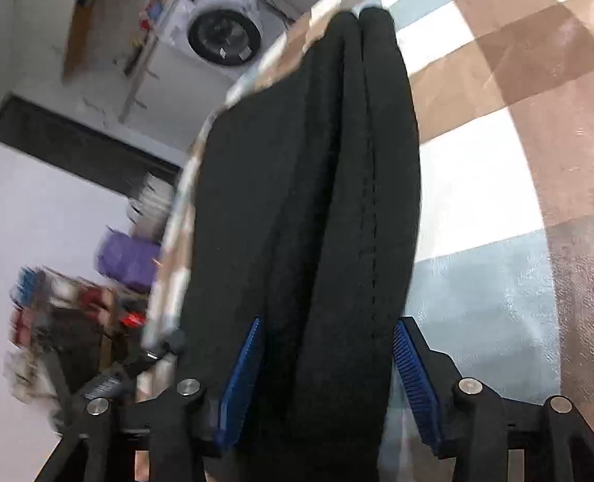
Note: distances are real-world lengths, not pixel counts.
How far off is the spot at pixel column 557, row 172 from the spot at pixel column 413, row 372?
10.3 cm
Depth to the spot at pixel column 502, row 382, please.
9.1 cm
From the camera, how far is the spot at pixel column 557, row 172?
9.9 cm
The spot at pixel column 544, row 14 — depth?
11.5 cm
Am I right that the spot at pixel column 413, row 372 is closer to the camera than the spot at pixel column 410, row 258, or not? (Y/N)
Y
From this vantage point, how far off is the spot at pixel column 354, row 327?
13.6 cm
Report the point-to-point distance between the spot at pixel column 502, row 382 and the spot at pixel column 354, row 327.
6.9 cm
